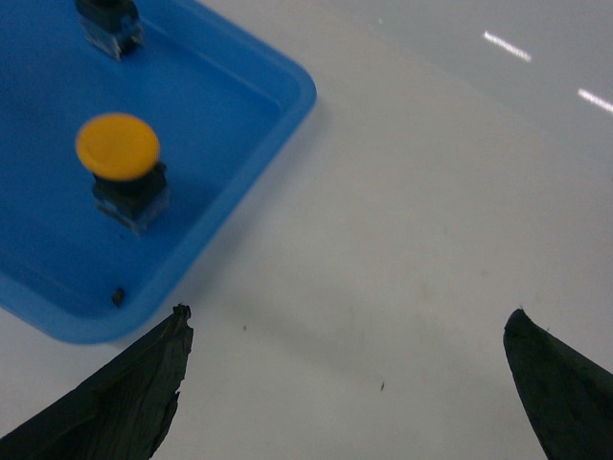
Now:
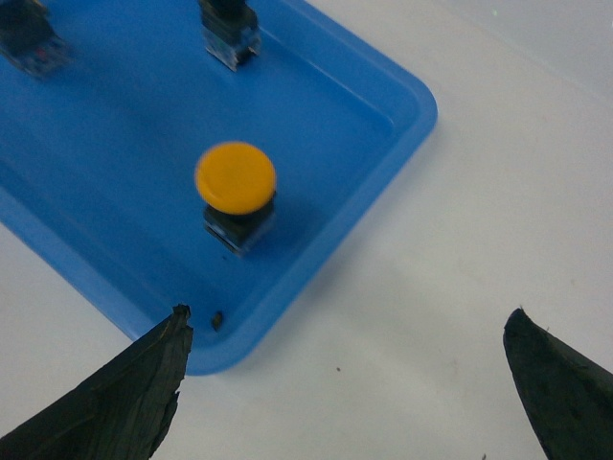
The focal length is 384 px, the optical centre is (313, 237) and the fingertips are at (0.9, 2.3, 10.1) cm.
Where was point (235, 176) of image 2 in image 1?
[118, 146]
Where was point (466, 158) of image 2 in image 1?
[348, 133]
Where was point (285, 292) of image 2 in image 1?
[183, 258]
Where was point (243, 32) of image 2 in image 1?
[123, 20]
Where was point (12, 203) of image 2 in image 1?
out of view
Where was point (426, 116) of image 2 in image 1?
[306, 95]
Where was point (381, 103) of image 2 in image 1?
[266, 87]
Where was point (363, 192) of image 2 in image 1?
[251, 164]
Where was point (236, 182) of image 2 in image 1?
[118, 149]
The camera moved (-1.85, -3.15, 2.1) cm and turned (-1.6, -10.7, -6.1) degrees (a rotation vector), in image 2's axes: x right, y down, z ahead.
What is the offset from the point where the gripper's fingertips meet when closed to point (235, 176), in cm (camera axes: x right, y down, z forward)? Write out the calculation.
Same point in image 1: (118, 146)
Lens distortion: small
Corrected for the turn = (118, 146) rotated by (1.6, 10.7, 6.1) degrees = (210, 126)
Parallax in y = 126 - 176 = -50 px
Pixels from centre = 126 - 237 = -111 px
Depth = (focal length * move down - pixels from centre * move ahead) / parallax = (384 * (-3.15) - (-111) * 2.1) / (-50) = (-1209.6 - (-233.1)) / (-50) = -976.5 / (-50) = 19.5 cm
Right of the camera = (x - centre x) * depth / focal length = (235 - 313) * 19.5 / 384 = -4.0 cm
Down from the camera = (y - centre y) * depth / focal length = (176 - 237) * 19.5 / 384 = -3.1 cm
From the fingertips = (right, down, depth) - fingertips = (-4.0, -3.1, 19.5) - (0.9, 2.3, 10.1) = (-4.9, -5.4, 9.4) cm
If I closed now, would that point be between the fingertips? no
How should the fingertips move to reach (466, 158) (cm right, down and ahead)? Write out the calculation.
Same point in image 1: (348, 133)
Lens distortion: small
Corrected for the turn = (348, 133) rotated by (1.6, 10.7, 6.1) degrees = (435, 126)
Parallax in y = 126 - 158 = -32 px
Pixels from centre = 126 - 237 = -111 px
Depth = (focal length * move down - pixels from centre * move ahead) / parallax = (384 * (-3.15) - (-111) * 2.1) / (-32) = (-1209.6 - (-233.1)) / (-32) = -976.5 / (-32) = 30.5 cm
Right of the camera = (x - centre x) * depth / focal length = (466 - 313) * 30.5 / 384 = 12.2 cm
Down from the camera = (y - centre y) * depth / focal length = (158 - 237) * 30.5 / 384 = -6.3 cm
From the fingertips = (right, down, depth) - fingertips = (12.2, -6.3, 30.5) - (0.9, 2.3, 10.1) = (11.3, -8.6, 20.4) cm
If I closed now, would that point be between the fingertips? no
